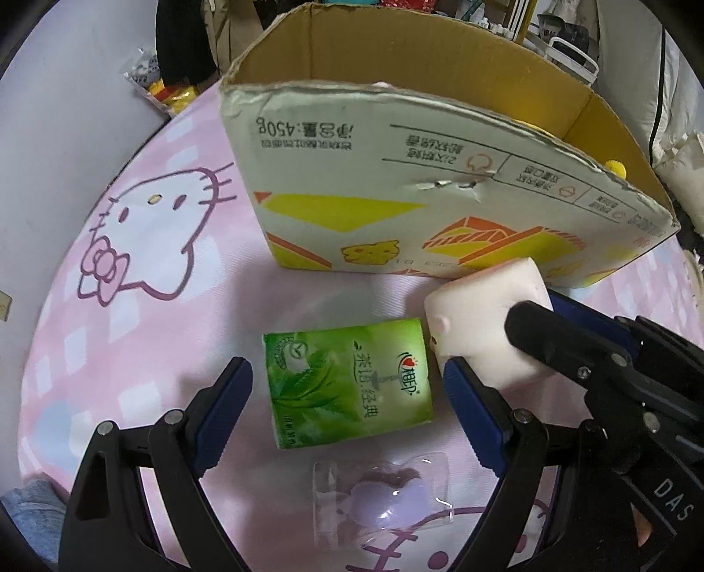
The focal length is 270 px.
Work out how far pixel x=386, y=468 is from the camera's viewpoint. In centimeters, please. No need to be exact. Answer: 12 cm
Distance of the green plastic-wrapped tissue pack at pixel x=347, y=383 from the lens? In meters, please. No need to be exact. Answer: 0.11 m
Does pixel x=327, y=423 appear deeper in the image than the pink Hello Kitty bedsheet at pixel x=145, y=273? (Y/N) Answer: N
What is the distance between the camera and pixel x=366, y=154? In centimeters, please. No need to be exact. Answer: 7 cm
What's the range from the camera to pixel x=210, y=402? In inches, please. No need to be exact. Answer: 3 in
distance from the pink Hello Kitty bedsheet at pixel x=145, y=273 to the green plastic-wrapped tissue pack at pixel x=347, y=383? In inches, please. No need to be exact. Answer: 6 in
